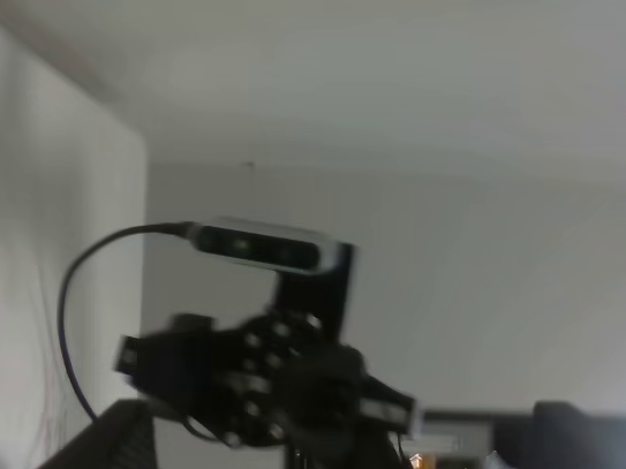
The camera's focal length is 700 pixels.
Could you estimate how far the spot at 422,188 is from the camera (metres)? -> 1.149 m.
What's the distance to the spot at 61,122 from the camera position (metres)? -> 0.586 m.
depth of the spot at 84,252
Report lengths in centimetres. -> 65.2 cm.
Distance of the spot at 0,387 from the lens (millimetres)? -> 482 mm.
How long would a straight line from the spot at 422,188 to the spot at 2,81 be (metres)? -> 0.780 m.
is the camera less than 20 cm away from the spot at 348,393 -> No.
